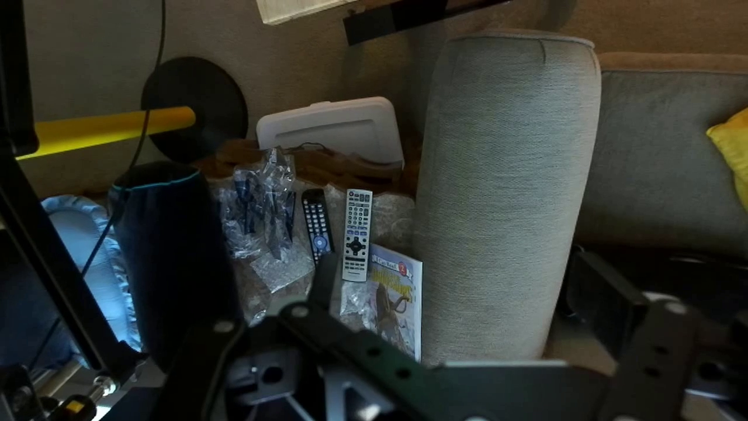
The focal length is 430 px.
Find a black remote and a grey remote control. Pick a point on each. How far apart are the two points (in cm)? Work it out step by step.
Black remote: at (317, 224), depth ≈ 83.8 cm
Grey remote control: at (357, 234), depth ≈ 85.2 cm
Difference across the image ≈ 8.0 cm
Depth difference = 85.2 − 83.8 = 1.4 cm
Total distance = √(difference across the image² + depth difference²) = √(8.0² + 1.4²) = 8.1 cm
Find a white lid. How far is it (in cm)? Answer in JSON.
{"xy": [333, 131], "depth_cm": 122.7}
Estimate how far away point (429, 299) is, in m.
0.770
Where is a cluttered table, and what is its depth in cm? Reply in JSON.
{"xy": [395, 208], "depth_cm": 84.9}
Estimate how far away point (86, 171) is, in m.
1.559
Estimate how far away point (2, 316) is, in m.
1.137
